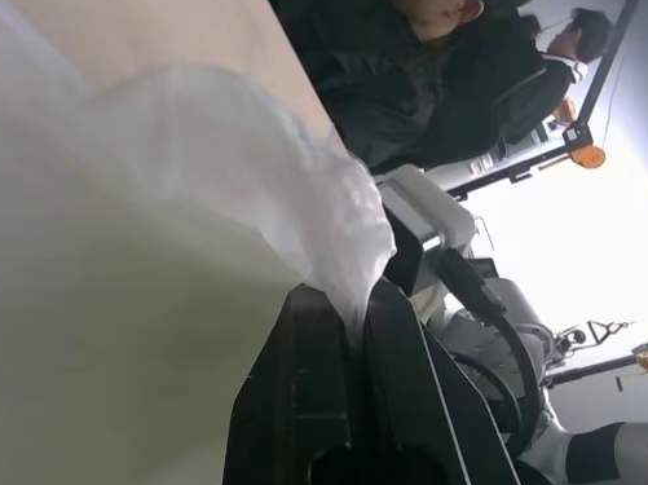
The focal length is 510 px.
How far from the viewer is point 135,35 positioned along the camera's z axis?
26.8cm

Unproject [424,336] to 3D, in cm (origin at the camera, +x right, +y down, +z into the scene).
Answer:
(1.4, 1.3, 7.1)

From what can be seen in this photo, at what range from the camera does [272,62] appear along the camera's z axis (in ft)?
1.610

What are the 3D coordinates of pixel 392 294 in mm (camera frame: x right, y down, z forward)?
(10, 8, 77)

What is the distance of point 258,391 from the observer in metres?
0.064

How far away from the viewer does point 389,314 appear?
73 mm

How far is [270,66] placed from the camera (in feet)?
1.578

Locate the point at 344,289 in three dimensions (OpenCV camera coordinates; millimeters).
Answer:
(3, 7, 75)

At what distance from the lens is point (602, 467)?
1.090ft

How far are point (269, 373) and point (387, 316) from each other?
19 millimetres

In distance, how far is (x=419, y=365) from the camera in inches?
2.60

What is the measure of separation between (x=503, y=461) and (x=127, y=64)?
249mm

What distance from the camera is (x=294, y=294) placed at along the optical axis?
0.251 ft

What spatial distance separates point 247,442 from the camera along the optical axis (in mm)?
59
